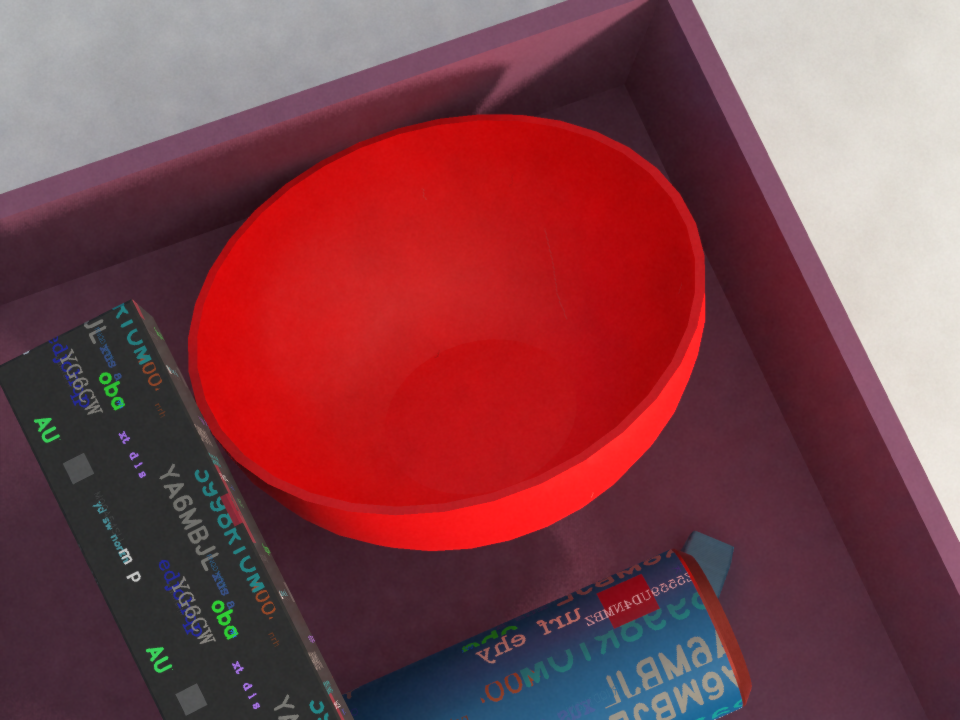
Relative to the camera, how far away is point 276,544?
2.104 feet

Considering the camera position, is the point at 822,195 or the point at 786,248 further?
the point at 822,195

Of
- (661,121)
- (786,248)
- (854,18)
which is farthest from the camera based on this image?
(854,18)

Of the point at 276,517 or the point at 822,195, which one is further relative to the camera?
the point at 822,195

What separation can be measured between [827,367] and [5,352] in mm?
273

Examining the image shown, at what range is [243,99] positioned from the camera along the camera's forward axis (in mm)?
690

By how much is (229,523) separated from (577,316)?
164 mm

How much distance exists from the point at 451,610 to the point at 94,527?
14.5cm

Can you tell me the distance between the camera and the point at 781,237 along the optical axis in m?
0.62

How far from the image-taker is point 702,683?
0.57 meters

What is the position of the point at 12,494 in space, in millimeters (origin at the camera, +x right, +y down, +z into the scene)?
(-154, 44, 637)

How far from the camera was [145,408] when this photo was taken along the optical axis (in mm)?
545

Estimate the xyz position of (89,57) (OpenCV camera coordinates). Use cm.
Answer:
(-13.9, -10.8, 68.9)

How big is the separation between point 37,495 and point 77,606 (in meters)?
0.04

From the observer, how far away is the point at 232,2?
0.70 metres

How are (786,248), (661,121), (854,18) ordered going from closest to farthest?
(786,248) < (661,121) < (854,18)

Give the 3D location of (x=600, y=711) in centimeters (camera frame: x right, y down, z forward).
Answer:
(3.6, 10.4, 57.2)

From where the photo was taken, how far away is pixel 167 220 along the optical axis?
646 mm

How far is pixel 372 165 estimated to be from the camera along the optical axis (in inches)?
25.74

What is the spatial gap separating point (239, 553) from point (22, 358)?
0.08 metres

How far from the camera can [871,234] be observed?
701mm

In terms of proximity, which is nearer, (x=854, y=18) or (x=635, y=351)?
(x=635, y=351)

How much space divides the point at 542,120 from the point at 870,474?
15.7 cm
